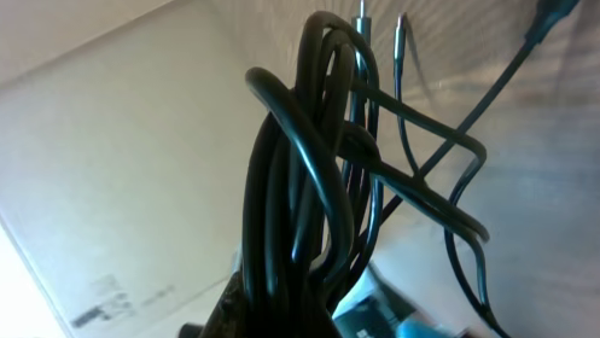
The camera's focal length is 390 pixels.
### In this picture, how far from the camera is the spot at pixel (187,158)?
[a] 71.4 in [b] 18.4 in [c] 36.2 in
c

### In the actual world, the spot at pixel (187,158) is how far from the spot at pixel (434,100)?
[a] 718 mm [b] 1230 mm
a

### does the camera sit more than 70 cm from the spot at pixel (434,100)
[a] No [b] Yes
a

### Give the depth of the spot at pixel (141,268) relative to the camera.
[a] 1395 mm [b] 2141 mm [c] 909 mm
c

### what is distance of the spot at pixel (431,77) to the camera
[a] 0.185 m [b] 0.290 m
b

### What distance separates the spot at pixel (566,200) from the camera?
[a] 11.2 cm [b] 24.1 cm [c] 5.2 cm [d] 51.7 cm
b

